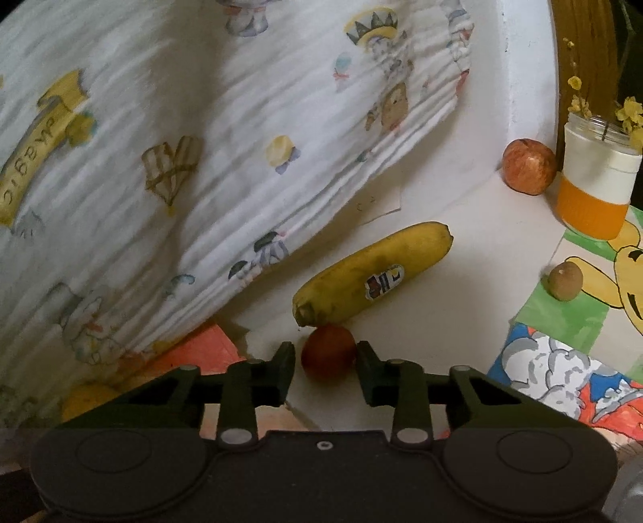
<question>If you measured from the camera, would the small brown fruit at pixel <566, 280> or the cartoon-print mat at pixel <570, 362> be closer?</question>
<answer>the cartoon-print mat</answer>
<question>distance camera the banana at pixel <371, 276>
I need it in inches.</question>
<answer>7.3 in</answer>
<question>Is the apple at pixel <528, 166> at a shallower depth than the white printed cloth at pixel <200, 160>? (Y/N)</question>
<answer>N</answer>
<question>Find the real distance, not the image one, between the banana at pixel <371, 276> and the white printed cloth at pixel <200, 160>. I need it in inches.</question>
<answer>4.6 in</answer>
